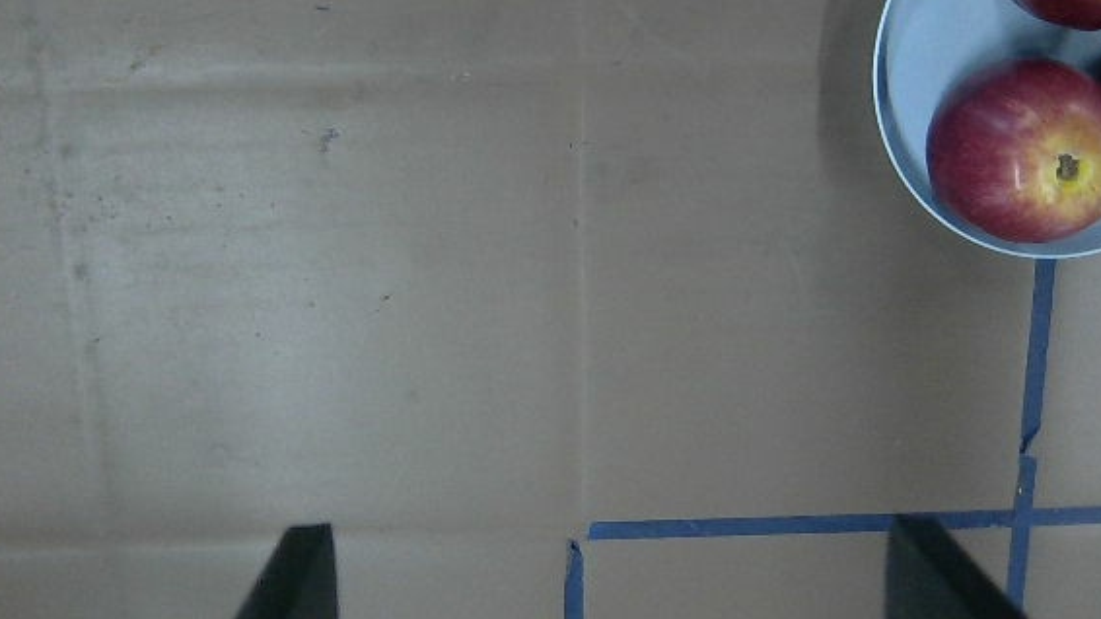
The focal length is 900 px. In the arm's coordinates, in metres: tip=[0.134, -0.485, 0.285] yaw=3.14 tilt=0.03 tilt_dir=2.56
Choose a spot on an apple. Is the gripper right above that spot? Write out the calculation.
Apple: at (1033, 143)
Where the gripper would land: (555, 266)
Gap right in the picture ≈ 0.196 m
Gap up in the picture ≈ 0.058 m
Picture right, in the arm's axes = (cos(yaw), sin(yaw)) = (cos(3.14), sin(3.14)) = (-1.000, 0.002)
Picture up, in the arm's axes = (-sin(yaw), cos(yaw)) = (-0.002, -1.000)
Move = gap right · picture right + gap up · picture up = 0.196 · (-1.000, 0.002) + 0.058 · (-0.002, -1.000) = (-0.196, -0.058) m
Target = tip + move = (0.134, -0.485) + (-0.196, -0.058) = (-0.062, -0.543) m
Distance to move = √((-0.196)² + (-0.058)²) = 0.204 m
Lined up (within 0.02 m)? 0.204 ≥ 0.02, so no
